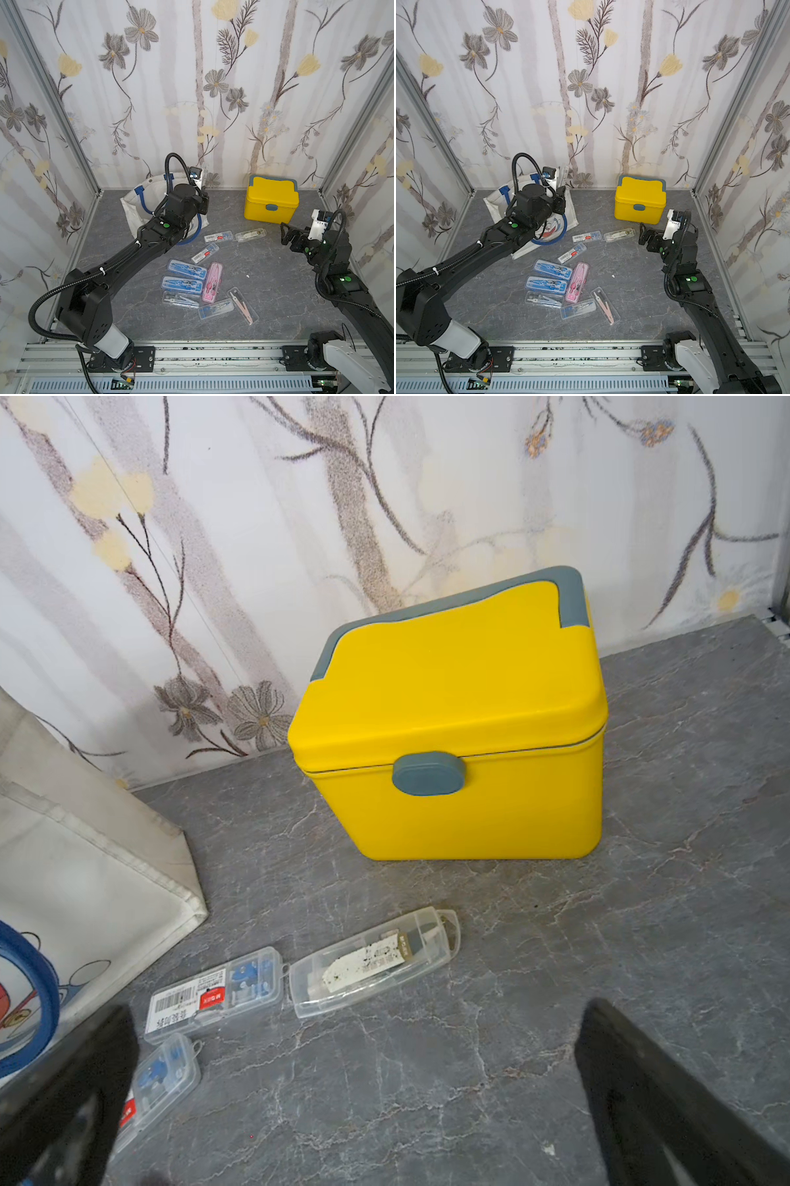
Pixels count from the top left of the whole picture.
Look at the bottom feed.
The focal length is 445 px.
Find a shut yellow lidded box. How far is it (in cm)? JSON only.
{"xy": [452, 722], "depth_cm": 27.1}
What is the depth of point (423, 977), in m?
0.333
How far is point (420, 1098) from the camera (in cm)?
28.6
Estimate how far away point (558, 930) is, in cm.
31.7
